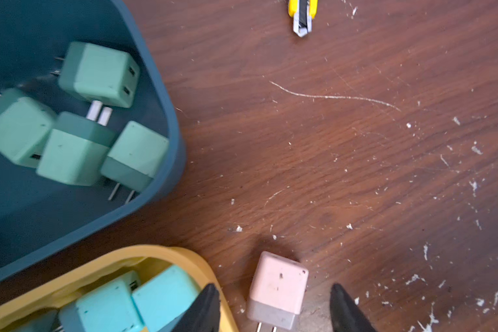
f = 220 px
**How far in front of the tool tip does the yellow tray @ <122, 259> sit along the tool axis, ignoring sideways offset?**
2.7 cm more.

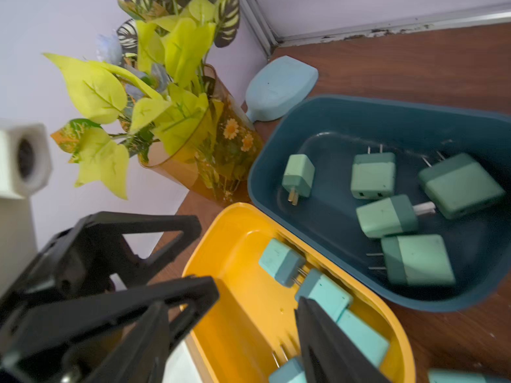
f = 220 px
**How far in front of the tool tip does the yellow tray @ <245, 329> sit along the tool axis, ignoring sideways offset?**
12.1 cm more.

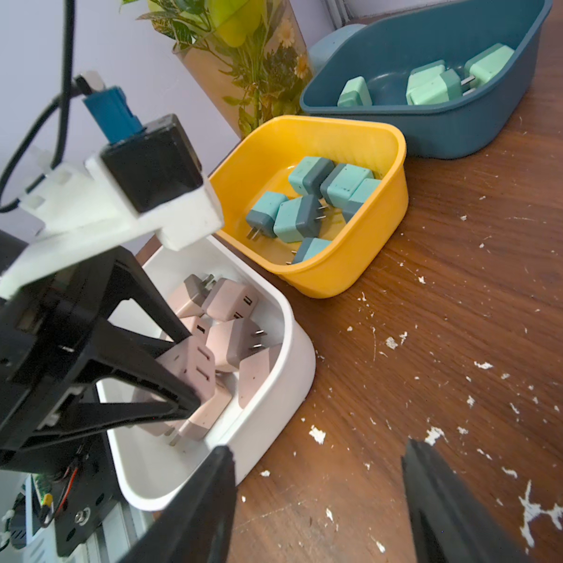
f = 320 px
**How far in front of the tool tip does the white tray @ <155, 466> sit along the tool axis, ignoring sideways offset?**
9.7 cm more.

